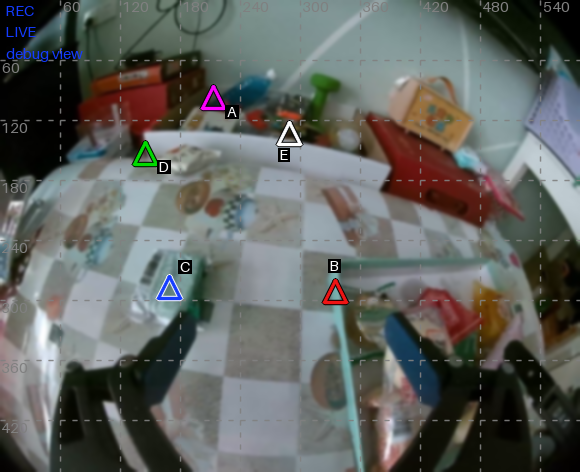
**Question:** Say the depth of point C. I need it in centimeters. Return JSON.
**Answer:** {"value_cm": 15.9}

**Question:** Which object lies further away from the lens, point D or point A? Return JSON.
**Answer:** {"value": "point A"}

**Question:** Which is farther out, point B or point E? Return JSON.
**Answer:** {"value": "point E"}

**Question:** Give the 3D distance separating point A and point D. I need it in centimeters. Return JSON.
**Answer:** {"value_cm": 30.5}

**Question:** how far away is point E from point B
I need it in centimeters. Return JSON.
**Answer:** {"value_cm": 36.3}

